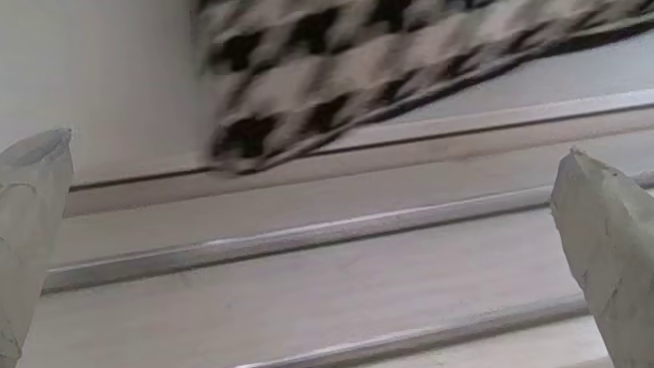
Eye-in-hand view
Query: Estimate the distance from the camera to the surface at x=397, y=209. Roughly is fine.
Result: roughly 229mm
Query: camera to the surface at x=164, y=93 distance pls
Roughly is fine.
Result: roughly 210mm
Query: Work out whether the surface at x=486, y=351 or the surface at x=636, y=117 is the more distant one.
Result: the surface at x=636, y=117
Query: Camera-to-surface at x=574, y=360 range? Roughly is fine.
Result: roughly 236mm
